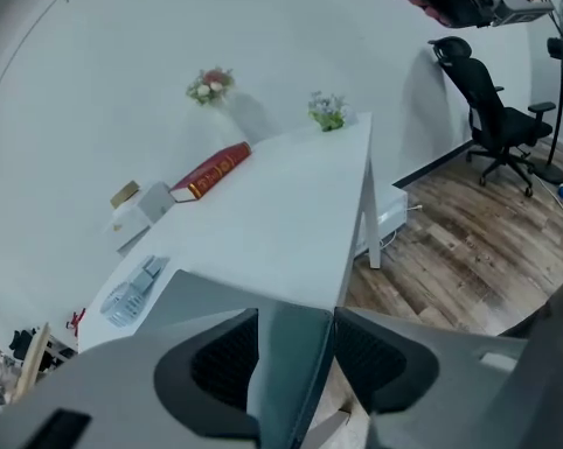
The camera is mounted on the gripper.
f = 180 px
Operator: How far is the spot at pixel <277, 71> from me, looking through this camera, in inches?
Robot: 26.6 in from the camera.
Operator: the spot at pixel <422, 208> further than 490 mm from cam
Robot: yes
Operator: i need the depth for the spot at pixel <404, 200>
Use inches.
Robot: 33.2 in, roughly.
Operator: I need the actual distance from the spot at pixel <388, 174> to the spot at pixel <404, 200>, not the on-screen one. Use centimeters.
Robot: About 37.7 cm, straight-line.
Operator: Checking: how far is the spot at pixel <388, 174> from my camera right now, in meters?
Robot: Estimated at 1.125 m.
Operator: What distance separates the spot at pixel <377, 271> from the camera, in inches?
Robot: Maybe 33.9 in.
